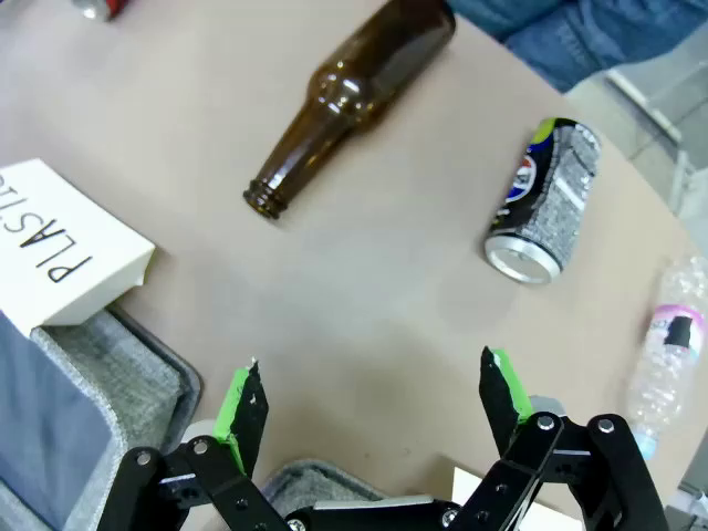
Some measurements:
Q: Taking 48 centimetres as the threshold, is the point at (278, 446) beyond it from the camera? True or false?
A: false
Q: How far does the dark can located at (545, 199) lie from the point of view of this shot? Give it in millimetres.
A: 229 millimetres
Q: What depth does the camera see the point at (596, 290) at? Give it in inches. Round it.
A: 11 inches
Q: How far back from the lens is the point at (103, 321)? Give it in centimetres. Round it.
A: 20 centimetres
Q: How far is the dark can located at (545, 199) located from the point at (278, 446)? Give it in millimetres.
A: 228 millimetres
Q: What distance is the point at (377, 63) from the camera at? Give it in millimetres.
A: 224 millimetres
